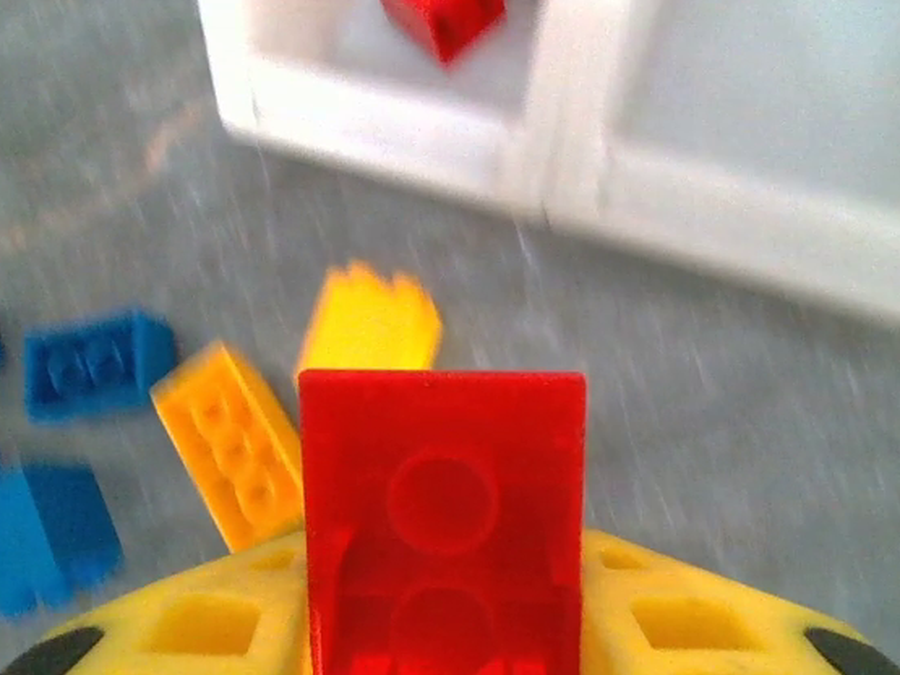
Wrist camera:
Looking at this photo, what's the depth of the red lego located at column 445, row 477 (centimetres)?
Maybe 6.8 cm.

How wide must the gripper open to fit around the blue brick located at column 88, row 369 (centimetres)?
That'd be about 3.4 cm.

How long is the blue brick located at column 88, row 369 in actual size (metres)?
Somewhere around 0.054 m.

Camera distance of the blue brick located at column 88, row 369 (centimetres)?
It's roughly 22.8 cm from the lens.

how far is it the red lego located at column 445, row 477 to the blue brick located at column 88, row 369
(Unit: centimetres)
Approximately 20.7 cm.

